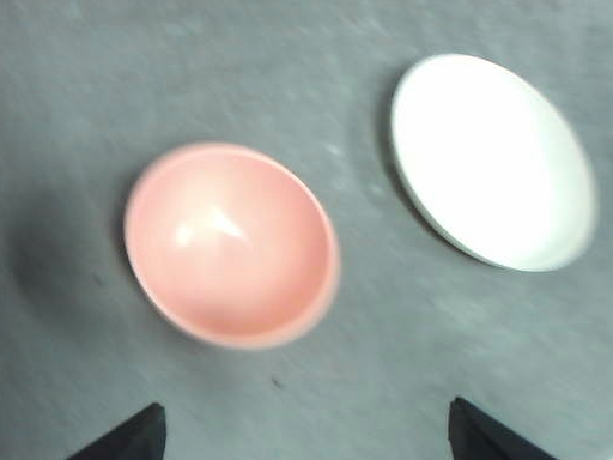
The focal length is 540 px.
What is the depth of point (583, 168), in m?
0.49
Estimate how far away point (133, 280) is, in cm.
33.4
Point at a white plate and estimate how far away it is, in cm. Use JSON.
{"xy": [493, 164], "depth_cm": 47.8}
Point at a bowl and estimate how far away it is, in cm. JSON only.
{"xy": [232, 242], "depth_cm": 35.7}
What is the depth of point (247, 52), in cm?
42.5
